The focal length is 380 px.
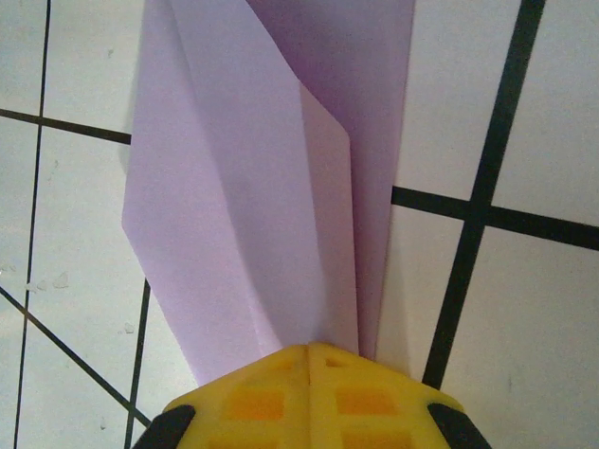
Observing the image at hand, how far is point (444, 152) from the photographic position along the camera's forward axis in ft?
0.25

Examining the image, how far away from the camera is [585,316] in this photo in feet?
0.21

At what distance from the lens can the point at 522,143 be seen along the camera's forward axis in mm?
68

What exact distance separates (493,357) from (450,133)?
0.148 feet

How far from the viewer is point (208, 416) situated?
6.1cm

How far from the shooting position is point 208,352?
116mm

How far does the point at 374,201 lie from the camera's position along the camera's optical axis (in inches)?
3.33

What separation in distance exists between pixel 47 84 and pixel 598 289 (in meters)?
0.22

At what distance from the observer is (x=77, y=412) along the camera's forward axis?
167 millimetres

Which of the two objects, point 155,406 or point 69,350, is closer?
point 155,406

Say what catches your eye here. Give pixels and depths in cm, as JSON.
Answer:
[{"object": "plane", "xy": [263, 186], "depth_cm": 9.4}]

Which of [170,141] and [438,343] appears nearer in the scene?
[438,343]

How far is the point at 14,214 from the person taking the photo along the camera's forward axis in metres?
0.20

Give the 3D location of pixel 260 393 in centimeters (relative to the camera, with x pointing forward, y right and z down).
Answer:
(7.0, -0.7, 3.2)

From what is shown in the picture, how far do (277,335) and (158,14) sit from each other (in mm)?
111

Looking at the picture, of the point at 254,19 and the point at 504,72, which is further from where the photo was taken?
the point at 254,19

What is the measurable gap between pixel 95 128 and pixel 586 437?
0.581 ft

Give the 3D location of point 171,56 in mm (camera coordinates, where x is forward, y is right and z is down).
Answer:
(117, -40, -53)
